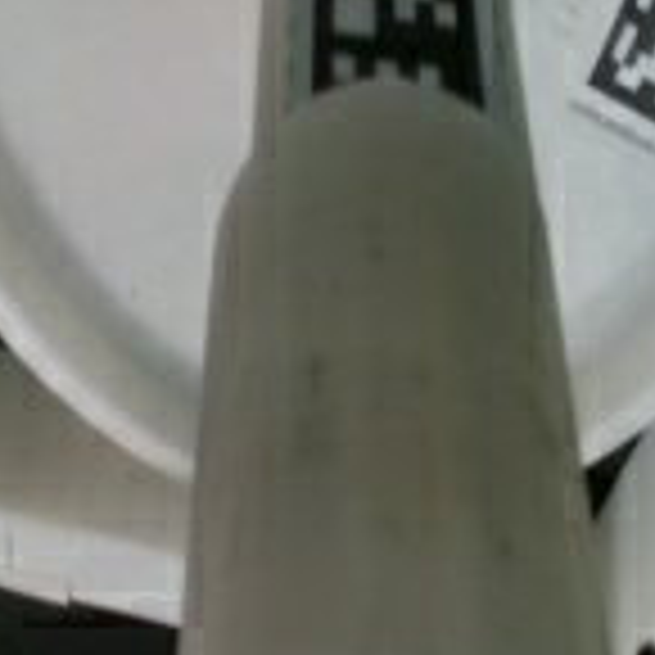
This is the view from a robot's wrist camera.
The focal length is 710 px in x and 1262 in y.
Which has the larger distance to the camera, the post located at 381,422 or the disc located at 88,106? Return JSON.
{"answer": "disc"}
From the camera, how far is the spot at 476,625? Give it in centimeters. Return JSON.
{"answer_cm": 5.7}
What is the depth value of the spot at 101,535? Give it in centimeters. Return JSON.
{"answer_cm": 18.4}
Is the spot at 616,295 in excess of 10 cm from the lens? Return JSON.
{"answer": true}
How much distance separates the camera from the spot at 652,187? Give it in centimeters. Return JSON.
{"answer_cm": 16.2}
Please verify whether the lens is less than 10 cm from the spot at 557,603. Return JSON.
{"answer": true}
